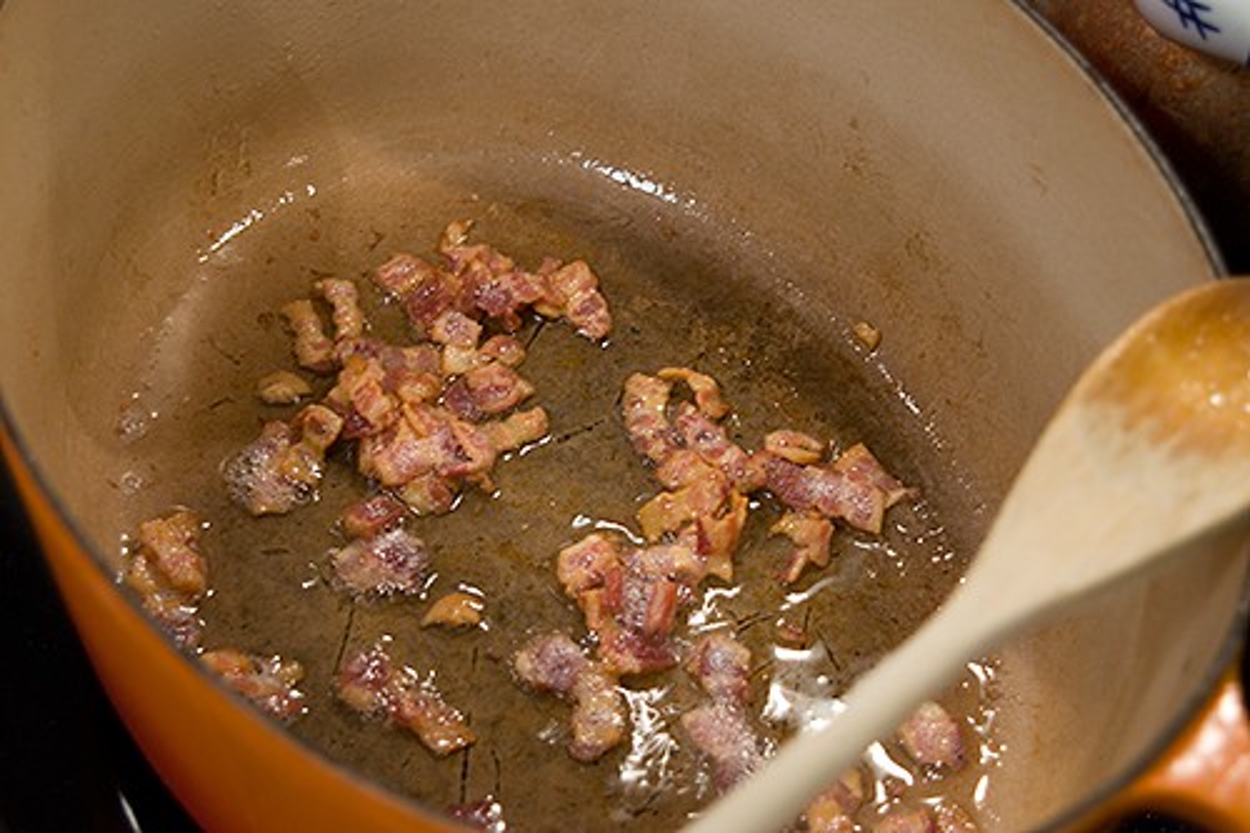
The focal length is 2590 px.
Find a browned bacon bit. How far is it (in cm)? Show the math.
Pixel: (168, 574)
Edge pixels: (161, 519), (181, 646)
Size in pixels = sqrt((181 - 161)^2 + (646 - 519)^2) = 129 px
Physical size ≈ 2.9 cm
Distance = focal length * physical size / size in pixels = 2590 * 2.9 / 129 = 58.2 cm
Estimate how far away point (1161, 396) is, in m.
0.509
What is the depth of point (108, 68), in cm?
61.2
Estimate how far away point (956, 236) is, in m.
0.636
